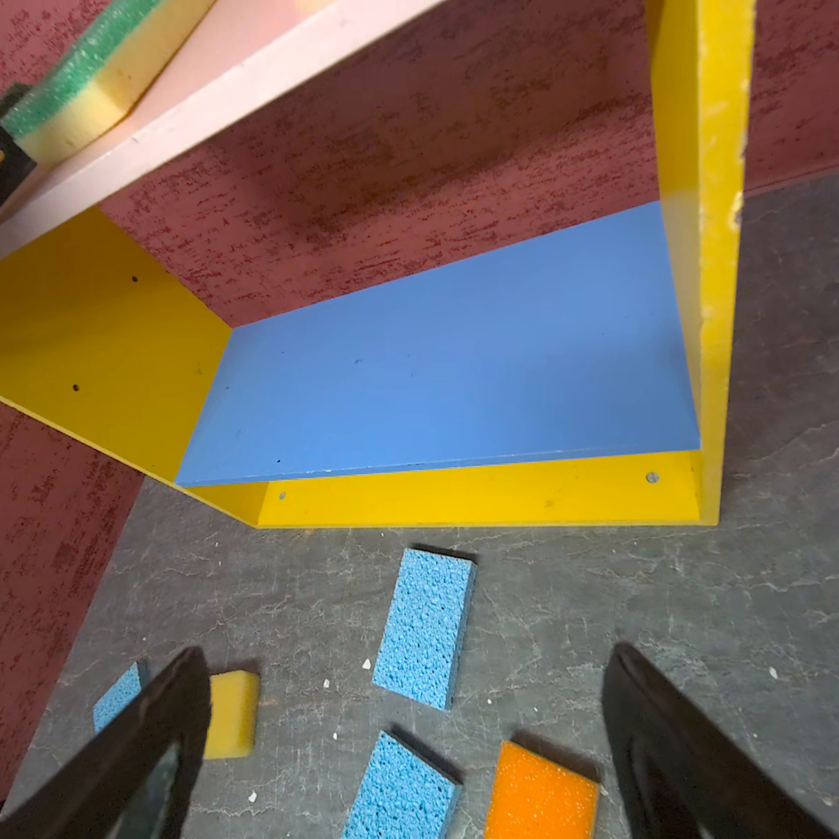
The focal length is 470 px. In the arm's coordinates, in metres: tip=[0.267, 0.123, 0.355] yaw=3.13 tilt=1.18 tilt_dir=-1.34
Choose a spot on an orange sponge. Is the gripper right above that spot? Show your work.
Orange sponge: at (544, 802)
Going straight down, the gripper lands at: (629, 755)
Error right in the image ≈ -0.060 m
Error up in the image ≈ -0.024 m
Image right, in the arm's axes = (cos(yaw), sin(yaw)) = (cos(3.13), sin(3.13)) = (-1.000, 0.012)
Image up, in the arm's axes = (-sin(yaw), cos(yaw)) = (-0.012, -1.000)
Move = error right · image right + error up · image up = -0.060 · (-1.000, 0.012) + (-0.024) · (-0.012, -1.000) = (0.060, 0.023) m
New position = tip + move = (0.267, 0.123) + (0.060, 0.023) = (0.327, 0.146) m
Length of the move = √(0.060² + 0.023²) = 0.064 m
Lined up (within 0.02 m)? 0.064 ≥ 0.02, so no
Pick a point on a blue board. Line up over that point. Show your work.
Blue board: at (512, 356)
Going straight down, the gripper lands at: (629, 755)
Error right in the image ≈ 0.000 m
Error up in the image ≈ 0.238 m
Image right, in the arm's axes = (cos(yaw), sin(yaw)) = (cos(3.13), sin(3.13)) = (-1.000, 0.012)
Image up, in the arm's axes = (-sin(yaw), cos(yaw)) = (-0.012, -1.000)
Move = error right · image right + error up · image up = 0.000 · (-1.000, 0.012) + 0.238 · (-0.012, -1.000) = (-0.003, -0.238) m
New position = tip + move = (0.267, 0.123) + (-0.003, -0.238) = (0.264, -0.115) m
Length of the move = √((-0.003)² + (-0.238)²) = 0.238 m
Lined up to begin with (within 0.02 m)? 0.238 ≥ 0.02, so no
